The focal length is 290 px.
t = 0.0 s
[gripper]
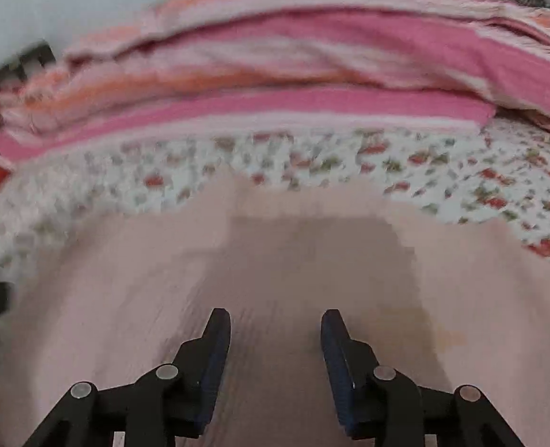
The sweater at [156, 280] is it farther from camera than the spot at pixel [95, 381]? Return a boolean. True
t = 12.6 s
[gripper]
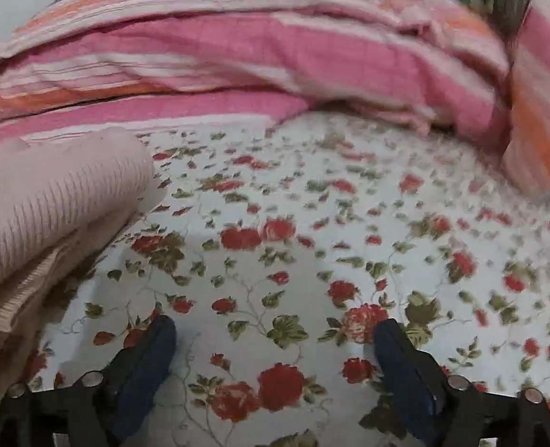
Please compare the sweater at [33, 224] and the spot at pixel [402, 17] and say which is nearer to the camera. sweater at [33, 224]
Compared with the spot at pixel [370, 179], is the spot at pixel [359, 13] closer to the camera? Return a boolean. False
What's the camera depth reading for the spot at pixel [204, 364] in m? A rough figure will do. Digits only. 0.10
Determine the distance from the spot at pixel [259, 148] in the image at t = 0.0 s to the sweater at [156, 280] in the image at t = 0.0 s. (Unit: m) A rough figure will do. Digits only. 0.21
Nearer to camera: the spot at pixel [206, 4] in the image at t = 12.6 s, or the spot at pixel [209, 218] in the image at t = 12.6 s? spot at pixel [209, 218] in the image at t = 12.6 s
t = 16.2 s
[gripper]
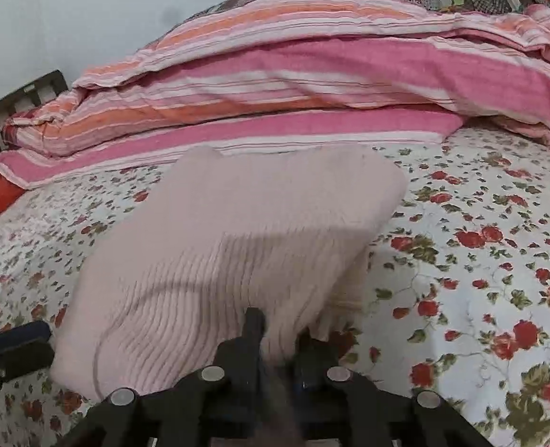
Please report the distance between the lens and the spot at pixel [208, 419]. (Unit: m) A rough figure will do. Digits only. 0.06
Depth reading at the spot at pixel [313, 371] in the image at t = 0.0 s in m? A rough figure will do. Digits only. 0.12
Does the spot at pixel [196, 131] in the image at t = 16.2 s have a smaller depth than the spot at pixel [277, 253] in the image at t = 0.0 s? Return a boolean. False
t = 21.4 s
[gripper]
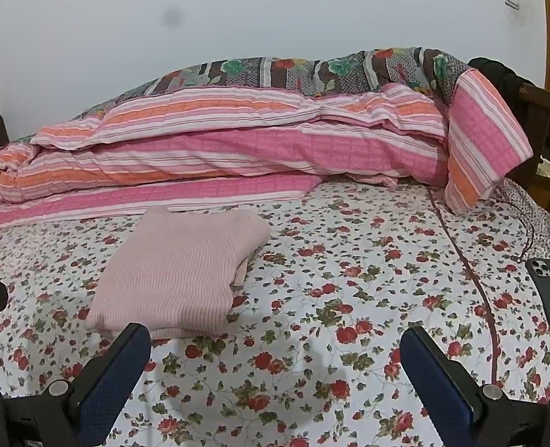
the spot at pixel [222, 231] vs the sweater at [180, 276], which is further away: spot at pixel [222, 231]
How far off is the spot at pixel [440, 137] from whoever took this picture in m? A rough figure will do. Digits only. 0.56
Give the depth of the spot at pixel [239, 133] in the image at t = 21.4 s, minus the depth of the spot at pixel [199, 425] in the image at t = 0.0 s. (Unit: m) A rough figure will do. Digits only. 0.54
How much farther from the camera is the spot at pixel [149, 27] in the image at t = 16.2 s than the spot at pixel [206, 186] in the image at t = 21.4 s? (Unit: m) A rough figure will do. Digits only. 0.12
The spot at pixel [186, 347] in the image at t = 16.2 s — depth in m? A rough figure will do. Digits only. 0.11
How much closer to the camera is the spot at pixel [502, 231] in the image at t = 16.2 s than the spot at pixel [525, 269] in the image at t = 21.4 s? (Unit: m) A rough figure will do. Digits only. 0.16
